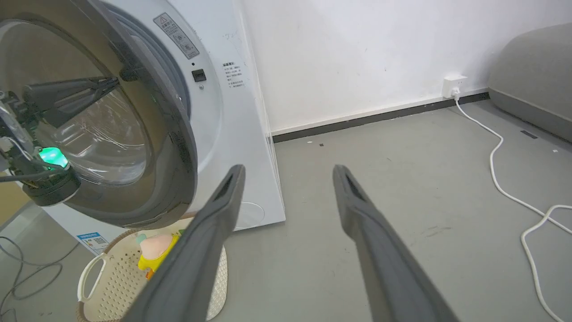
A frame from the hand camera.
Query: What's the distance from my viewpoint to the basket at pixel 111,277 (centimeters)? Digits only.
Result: 52.5
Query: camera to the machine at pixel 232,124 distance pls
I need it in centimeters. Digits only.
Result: 47.5
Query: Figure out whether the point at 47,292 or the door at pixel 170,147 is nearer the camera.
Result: door at pixel 170,147
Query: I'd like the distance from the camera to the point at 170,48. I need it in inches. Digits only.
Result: 15.5
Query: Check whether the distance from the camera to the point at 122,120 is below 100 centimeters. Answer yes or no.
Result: Yes.
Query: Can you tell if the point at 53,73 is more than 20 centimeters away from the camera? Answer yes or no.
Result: Yes.
